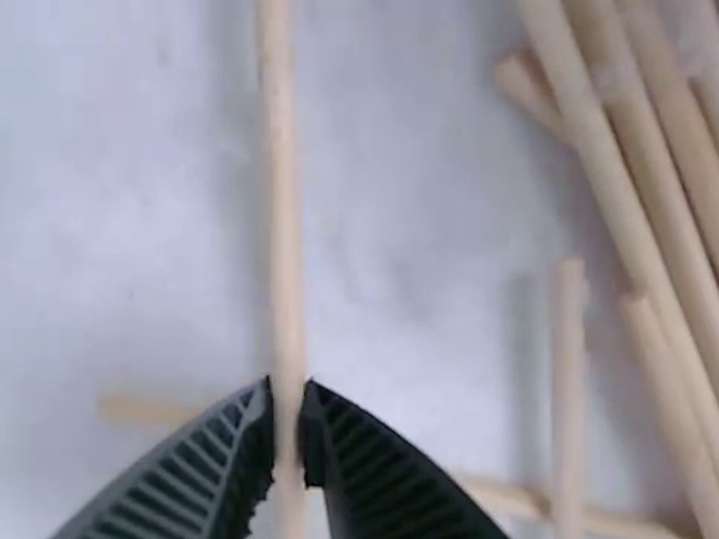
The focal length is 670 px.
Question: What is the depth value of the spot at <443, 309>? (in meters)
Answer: 0.125

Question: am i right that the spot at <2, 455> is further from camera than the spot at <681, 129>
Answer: yes

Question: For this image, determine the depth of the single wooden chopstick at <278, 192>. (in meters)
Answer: 0.114

